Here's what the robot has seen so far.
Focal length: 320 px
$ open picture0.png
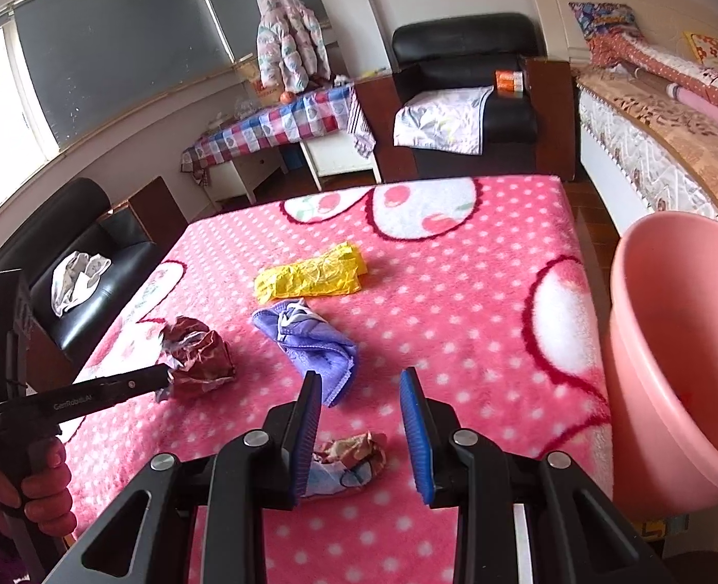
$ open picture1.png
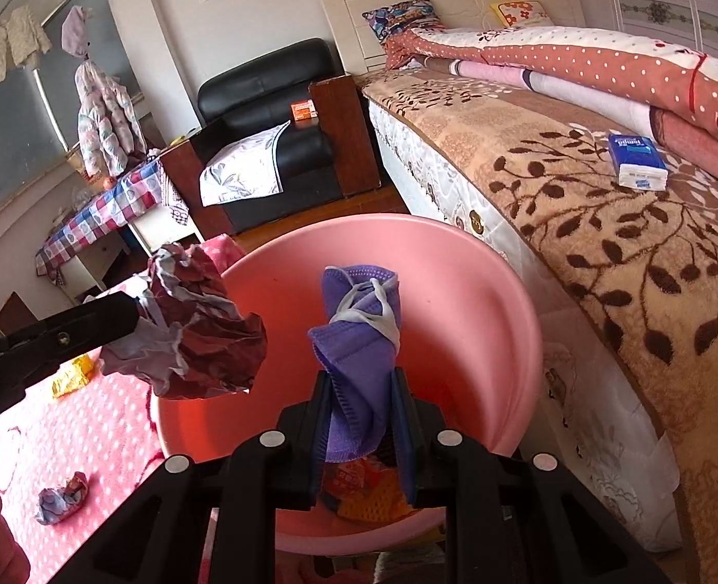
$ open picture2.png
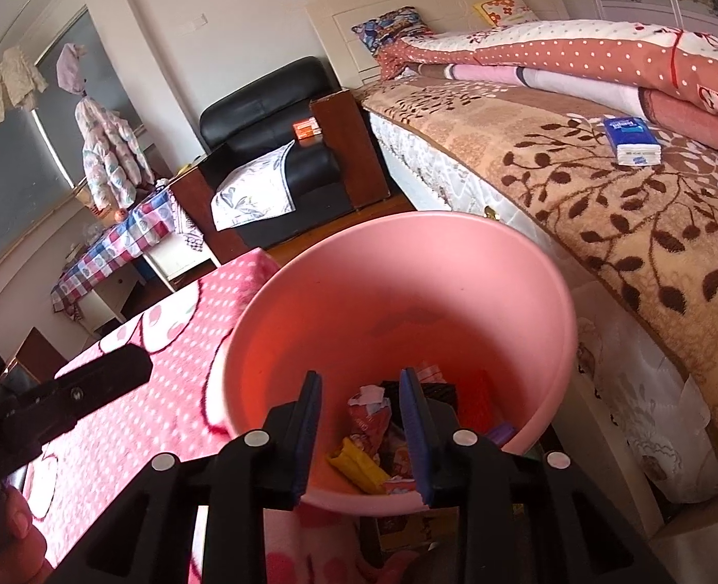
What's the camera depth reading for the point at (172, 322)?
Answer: Roughly 34 centimetres
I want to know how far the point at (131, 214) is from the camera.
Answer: Roughly 128 centimetres
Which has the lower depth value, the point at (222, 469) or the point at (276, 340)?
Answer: The point at (222, 469)
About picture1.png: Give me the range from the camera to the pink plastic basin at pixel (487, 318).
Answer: Roughly 19 centimetres
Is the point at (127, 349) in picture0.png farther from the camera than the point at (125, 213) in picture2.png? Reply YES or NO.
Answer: NO
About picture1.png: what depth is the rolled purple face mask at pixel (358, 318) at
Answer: Roughly 14 centimetres
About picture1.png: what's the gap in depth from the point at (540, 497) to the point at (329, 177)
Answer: Roughly 126 centimetres
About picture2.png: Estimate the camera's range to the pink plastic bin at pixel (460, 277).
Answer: Roughly 27 centimetres
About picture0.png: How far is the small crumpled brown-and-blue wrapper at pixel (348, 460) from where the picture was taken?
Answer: Roughly 14 centimetres
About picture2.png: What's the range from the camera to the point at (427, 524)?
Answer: Roughly 27 centimetres
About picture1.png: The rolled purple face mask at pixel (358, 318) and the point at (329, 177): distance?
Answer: Roughly 129 centimetres
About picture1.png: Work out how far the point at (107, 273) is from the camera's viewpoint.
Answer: Roughly 171 centimetres
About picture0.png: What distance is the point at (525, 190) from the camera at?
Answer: Roughly 27 centimetres
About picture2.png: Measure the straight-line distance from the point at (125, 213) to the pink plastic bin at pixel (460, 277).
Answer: Roughly 175 centimetres
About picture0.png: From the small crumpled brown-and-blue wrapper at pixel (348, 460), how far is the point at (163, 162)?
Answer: Roughly 213 centimetres
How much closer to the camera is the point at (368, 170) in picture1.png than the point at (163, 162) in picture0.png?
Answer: 30 centimetres
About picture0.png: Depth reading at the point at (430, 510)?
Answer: Roughly 12 centimetres
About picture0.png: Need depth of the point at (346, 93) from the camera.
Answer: Roughly 123 centimetres
